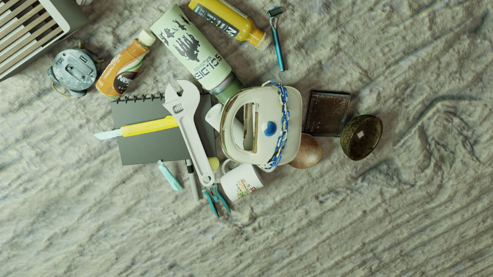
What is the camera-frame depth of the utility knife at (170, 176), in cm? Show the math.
Opposite edges: (157, 161), (179, 190)
Real size across the line of sight ≈ 9.4 cm
Size in the image = sqrt((179 - 157)^2 + (190 - 161)^2) = 36 px
Focal length ≈ 350 px
Distance = focal length * real size / size in the image = 350 * 9.4 / 36 = 91.4 cm
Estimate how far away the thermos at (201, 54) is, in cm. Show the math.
Opposite edges: (163, 15), (232, 95)
Real size across the line of sight ≈ 23.2 cm
Size in the image = sqrt((232 - 163)^2 + (95 - 15)^2) = 106 px
Distance = focal length * real size / size in the image = 350 * 23.2 / 106 = 76.6 cm
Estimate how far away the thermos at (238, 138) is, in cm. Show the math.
Opposite edges: (210, 108), (272, 170)
Real size across the line of sight ≈ 21.6 cm
Size in the image = sqrt((272 - 210)^2 + (170 - 108)^2) = 88 px
Distance = focal length * real size / size in the image = 350 * 21.6 / 88 = 85.9 cm
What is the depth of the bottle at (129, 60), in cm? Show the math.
Opposite edges: (150, 31), (103, 95)
Real size across the line of sight ≈ 17.3 cm
Size in the image = sqrt((150 - 103)^2 + (95 - 31)^2) = 79 px
Distance = focal length * real size / size in the image = 350 * 17.3 / 79 = 76.6 cm
